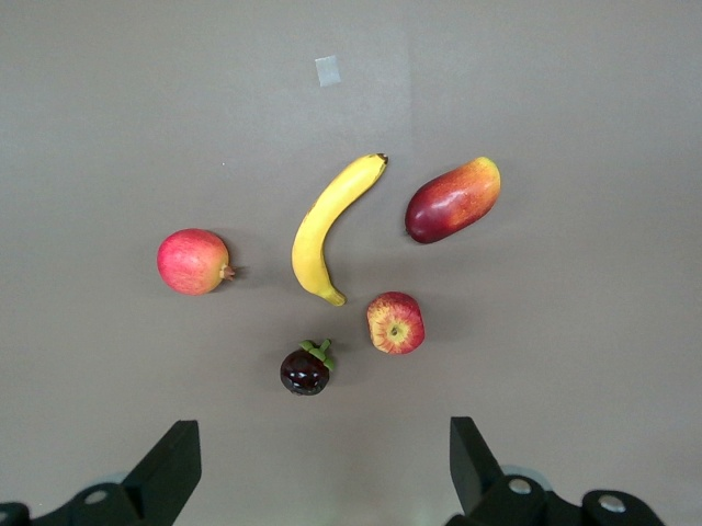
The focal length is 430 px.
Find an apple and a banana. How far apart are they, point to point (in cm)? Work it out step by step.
Apple: at (395, 322), depth ≈ 48.2 cm
Banana: at (327, 224), depth ≈ 48.4 cm
Offset in the image plane ≈ 13.6 cm
Depth offset = 48.4 - 48.2 = 0.2 cm
Total distance = sqrt(offset in the image plane^2 + depth offset^2) = sqrt(13.6^2 + 0.2^2) = 13.6 cm
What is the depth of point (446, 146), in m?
0.496
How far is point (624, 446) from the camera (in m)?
0.586
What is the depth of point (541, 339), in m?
0.550
